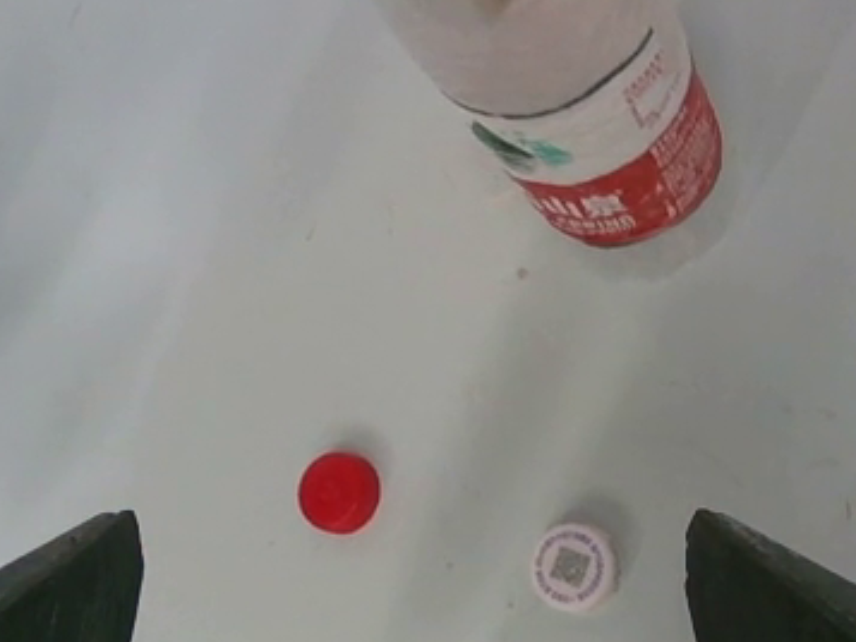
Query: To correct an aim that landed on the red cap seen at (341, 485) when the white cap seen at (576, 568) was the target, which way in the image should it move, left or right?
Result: right
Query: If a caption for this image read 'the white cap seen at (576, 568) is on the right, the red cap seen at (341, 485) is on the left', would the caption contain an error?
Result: no
